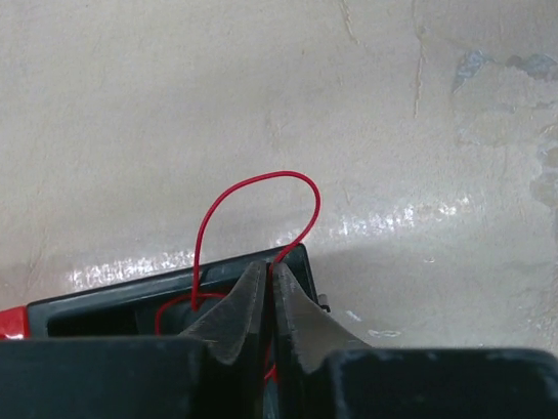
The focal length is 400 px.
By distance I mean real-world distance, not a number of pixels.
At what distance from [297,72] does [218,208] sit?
0.313 feet

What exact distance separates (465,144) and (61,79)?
25.6 centimetres

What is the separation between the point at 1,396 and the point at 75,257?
241mm

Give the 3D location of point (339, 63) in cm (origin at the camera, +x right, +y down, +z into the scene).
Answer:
(3.6, -8.8, 24.6)

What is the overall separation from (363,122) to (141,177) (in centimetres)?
13.9

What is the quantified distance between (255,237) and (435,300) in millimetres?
108

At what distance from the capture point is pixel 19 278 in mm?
248

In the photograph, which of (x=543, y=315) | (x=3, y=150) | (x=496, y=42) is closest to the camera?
(x=543, y=315)

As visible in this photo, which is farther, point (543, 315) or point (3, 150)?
point (3, 150)

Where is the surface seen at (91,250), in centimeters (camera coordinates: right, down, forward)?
(-11.6, 2.5, 24.6)

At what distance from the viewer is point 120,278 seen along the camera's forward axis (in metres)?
0.242

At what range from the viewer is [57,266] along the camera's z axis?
247 mm

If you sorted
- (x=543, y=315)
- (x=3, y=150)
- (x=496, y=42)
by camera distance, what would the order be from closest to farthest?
(x=543, y=315), (x=496, y=42), (x=3, y=150)

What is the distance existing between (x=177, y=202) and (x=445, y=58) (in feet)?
0.593

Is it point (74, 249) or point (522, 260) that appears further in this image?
point (74, 249)

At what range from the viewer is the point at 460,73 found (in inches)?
9.37

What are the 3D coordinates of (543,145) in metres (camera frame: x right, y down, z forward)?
(0.149, -0.036, 0.228)

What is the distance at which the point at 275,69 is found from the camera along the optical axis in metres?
0.249

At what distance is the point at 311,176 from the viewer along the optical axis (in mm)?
239

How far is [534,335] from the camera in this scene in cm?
21.6

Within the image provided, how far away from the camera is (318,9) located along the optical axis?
0.251m

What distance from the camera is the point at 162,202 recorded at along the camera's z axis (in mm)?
246
